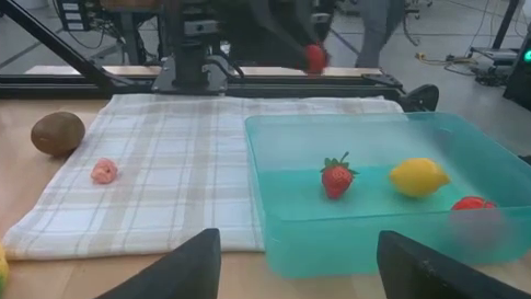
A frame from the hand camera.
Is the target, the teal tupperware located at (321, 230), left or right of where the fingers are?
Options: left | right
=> right
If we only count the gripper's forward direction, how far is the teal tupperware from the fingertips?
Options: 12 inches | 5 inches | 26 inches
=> 5 inches
